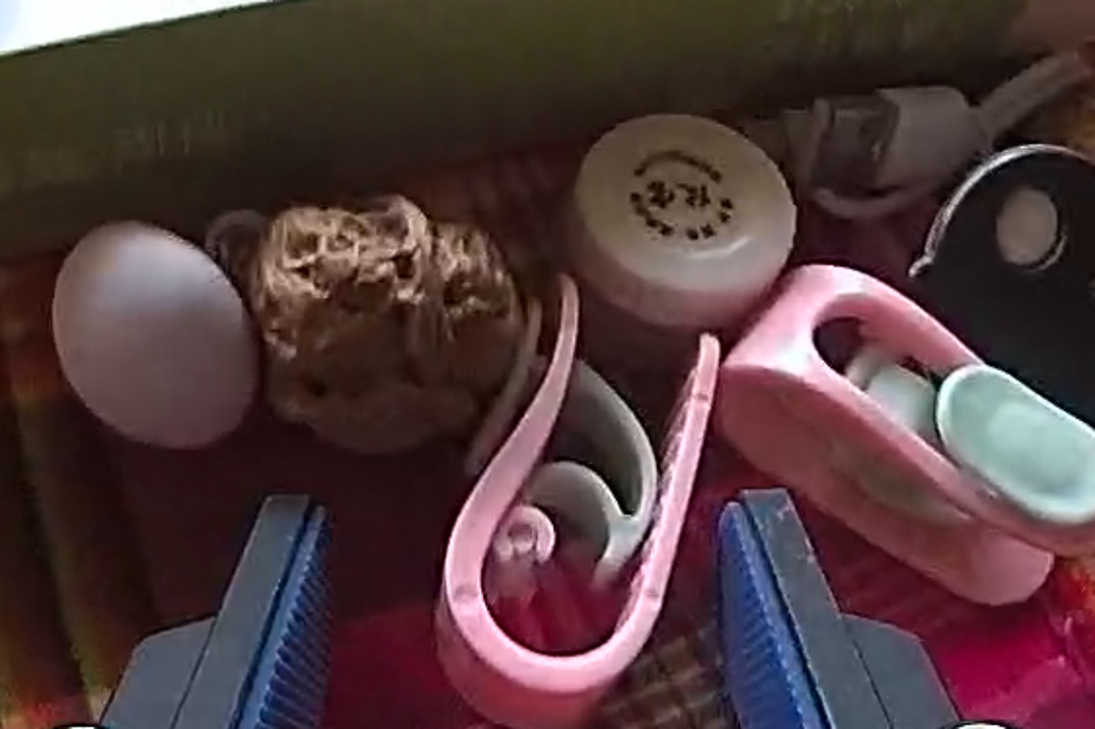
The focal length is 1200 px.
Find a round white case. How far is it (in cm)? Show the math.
Pixel: (679, 207)
Edges: (567, 195), (792, 251)
Span in pixels = sqrt((792 - 567)^2 + (251 - 195)^2) = 232 px
Real span ≈ 2.7 cm
Distance from the camera = focal length * real span / span in pixels = 1200 * 2.7 / 232 = 14.0 cm
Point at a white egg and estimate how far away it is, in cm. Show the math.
Pixel: (152, 334)
Edges: (154, 227), (154, 447)
Span in pixels = 447 - 227 = 220 px
Real span ≈ 2.3 cm
Distance from the camera = focal length * real span / span in pixels = 1200 * 2.3 / 220 = 12.5 cm
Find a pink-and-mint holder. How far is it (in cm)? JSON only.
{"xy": [930, 435], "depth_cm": 12.2}
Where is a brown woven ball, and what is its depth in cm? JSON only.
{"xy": [380, 318], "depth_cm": 11.7}
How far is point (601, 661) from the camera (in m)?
0.107
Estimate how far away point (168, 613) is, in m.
0.122
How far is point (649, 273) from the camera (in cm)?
13.3
